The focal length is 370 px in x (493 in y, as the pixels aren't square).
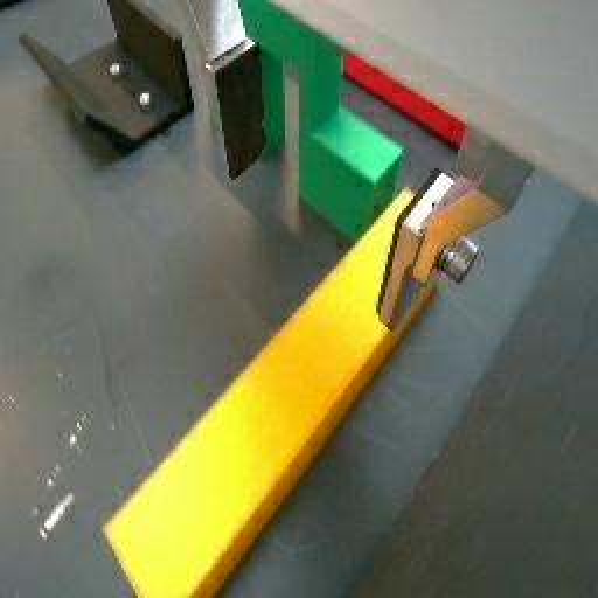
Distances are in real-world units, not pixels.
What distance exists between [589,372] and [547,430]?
1.17 inches

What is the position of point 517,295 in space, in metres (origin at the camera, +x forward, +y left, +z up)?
(0.228, -0.142, 0.002)

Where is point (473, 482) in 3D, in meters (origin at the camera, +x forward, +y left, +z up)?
(0.154, -0.077, -0.059)

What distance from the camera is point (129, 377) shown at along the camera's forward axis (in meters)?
0.206

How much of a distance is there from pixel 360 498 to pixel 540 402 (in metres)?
0.088

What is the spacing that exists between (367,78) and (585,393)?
24.8 centimetres

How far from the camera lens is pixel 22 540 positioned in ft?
0.558

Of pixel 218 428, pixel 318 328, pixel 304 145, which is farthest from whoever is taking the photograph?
pixel 304 145

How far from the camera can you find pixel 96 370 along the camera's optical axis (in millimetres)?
208

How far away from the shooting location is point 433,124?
290 millimetres

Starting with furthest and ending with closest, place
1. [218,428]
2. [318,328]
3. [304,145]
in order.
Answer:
1. [304,145]
2. [318,328]
3. [218,428]

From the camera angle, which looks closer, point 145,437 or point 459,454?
point 459,454

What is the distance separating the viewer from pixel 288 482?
6.36 inches

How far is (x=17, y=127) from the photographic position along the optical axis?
0.307 metres

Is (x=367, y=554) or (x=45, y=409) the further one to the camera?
(x=45, y=409)

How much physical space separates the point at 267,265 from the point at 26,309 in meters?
0.152

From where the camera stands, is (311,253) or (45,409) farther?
(311,253)

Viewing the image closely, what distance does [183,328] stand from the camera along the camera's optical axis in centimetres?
21.9

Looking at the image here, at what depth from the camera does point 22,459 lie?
0.186 metres

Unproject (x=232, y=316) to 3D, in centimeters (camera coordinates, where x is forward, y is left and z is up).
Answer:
(22.3, 3.7, -0.8)

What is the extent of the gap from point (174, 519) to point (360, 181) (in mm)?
164

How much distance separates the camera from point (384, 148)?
8.70 inches

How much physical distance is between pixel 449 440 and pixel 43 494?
202mm
